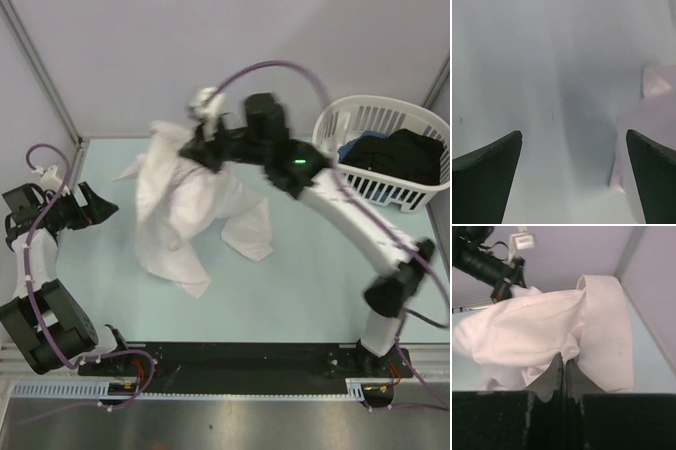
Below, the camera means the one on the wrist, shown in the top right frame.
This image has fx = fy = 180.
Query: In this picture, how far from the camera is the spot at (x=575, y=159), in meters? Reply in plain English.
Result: Looking through the camera, the spot at (x=575, y=159) is about 0.334 meters away.
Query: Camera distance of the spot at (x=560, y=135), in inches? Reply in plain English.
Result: The z-distance from the camera to the spot at (x=560, y=135) is 12.8 inches.
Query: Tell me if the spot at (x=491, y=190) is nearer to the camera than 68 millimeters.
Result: no
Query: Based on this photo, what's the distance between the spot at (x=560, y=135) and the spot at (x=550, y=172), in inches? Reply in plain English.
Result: The actual distance between the spot at (x=560, y=135) and the spot at (x=550, y=172) is close to 2.6 inches.
